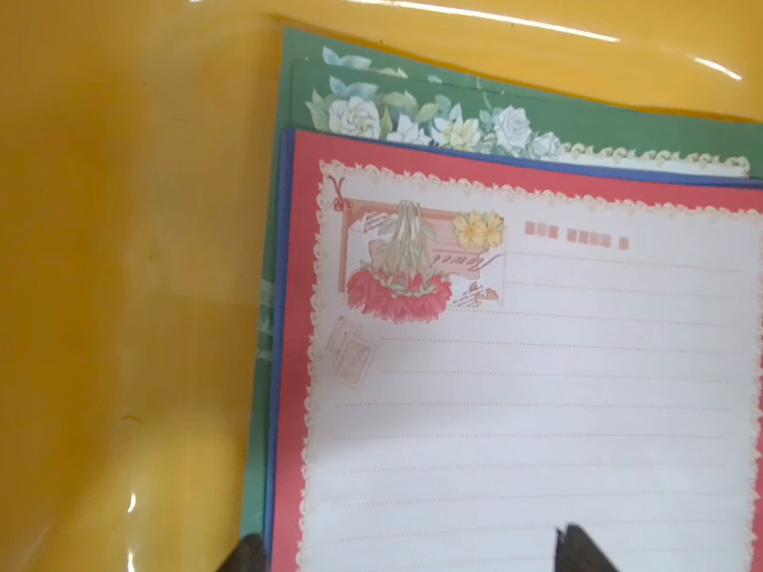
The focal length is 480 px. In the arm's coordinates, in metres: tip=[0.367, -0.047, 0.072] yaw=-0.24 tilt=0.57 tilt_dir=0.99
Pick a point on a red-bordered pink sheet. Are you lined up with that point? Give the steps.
Red-bordered pink sheet: at (541, 394)
Going straight down, the gripper lands at: (380, 472)
Offset right in the image ≈ 0.051 m
Offset up in the image ≈ 0.019 m
Image right, in the arm's axes = (cos(yaw), sin(yaw)) = (cos(-0.24), sin(-0.24)) = (0.971, -0.238)
Image up, in the arm's axes = (-sin(yaw), cos(yaw)) = (0.238, 0.971)
Move = offset right × image right + offset up × image up = 0.051 × (0.971, -0.238) + 0.019 × (0.238, 0.971) = (0.054, 0.006) m
New position = tip + move = (0.367, -0.047) + (0.054, 0.006) = (0.421, -0.041) m
Distance to move = √(0.054² + 0.006²) = 0.054 m
Lined up (within 0.02 m)? 0.054 ≥ 0.02, so no
